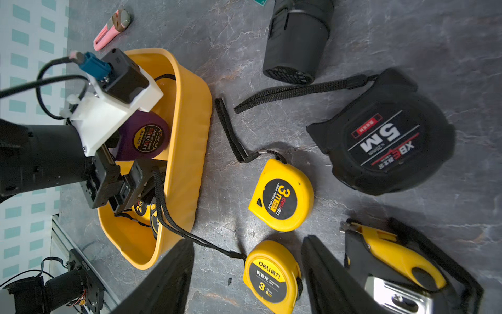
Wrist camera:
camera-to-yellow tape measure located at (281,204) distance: 165 millimeters
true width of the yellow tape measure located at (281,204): 55 millimeters
